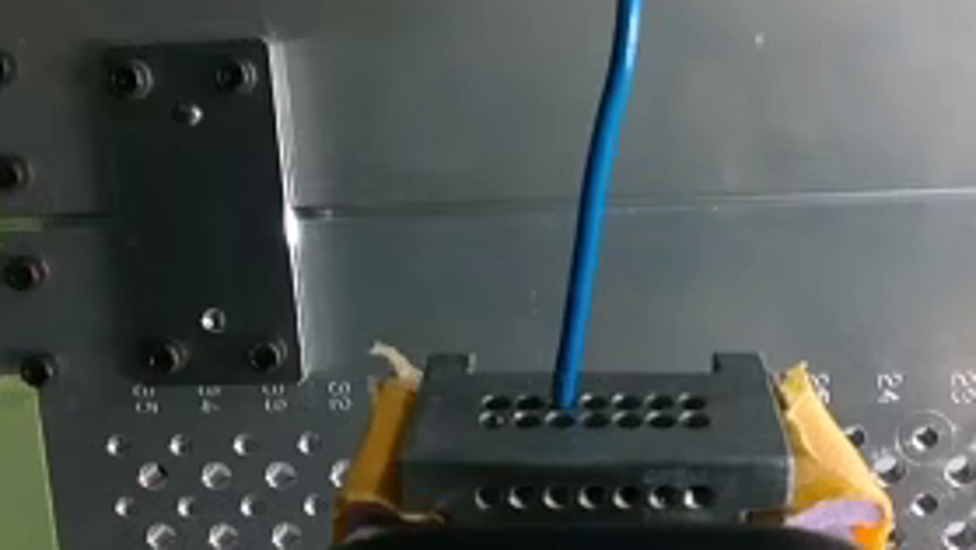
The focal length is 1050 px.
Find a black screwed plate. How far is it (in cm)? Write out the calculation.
Pixel: (201, 211)
Endpoints: (177, 44), (210, 382)
Size in pixels = sqrt((210 - 177)^2 + (382 - 44)^2) = 340 px
Real size ≈ 9.7 cm
Distance from the camera = focal length * real size / size in pixels = 1050 * 9.7 / 340 = 30.0 cm
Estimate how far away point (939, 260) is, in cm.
29.0
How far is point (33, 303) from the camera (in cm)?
31.6
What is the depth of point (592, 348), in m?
0.304
